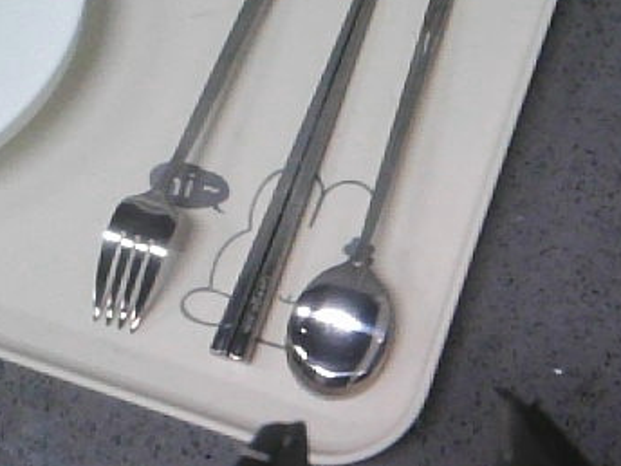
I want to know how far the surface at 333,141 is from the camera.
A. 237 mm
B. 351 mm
B

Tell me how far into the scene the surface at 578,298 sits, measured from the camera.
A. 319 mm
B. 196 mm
A

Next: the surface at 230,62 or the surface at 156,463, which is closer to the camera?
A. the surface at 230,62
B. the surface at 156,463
B

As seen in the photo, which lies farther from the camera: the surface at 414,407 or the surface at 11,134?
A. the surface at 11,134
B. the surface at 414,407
A

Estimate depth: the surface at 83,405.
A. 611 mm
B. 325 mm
B

